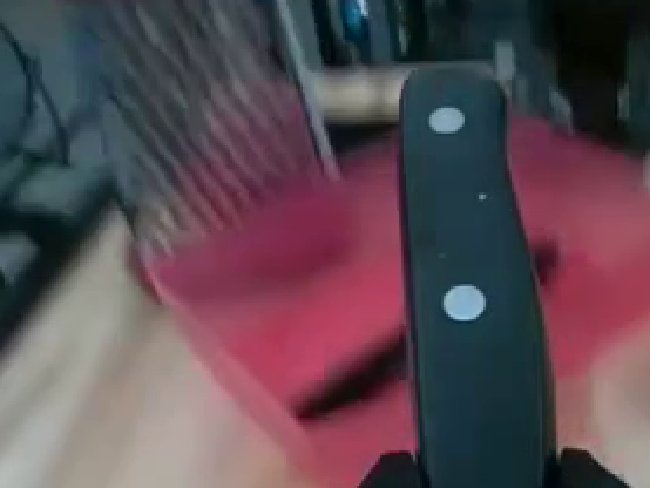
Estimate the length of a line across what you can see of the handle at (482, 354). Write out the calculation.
Actual span ≈ 1.9 cm
Edges: (410, 360), (546, 350)
Apparent span = sqrt((546 - 410)^2 + (360 - 350)^2) = 136 px
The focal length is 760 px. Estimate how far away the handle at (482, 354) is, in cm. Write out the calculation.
Distance = focal length * actual span / apparent span = 760 * 1.9 / 136 = 10.6 cm
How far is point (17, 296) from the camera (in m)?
0.498
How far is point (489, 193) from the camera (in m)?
0.117
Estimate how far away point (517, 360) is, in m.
0.102
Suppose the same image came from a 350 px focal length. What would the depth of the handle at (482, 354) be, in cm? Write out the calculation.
Distance = focal length * actual span / apparent span = 350 * 1.9 / 136 = 4.9 cm
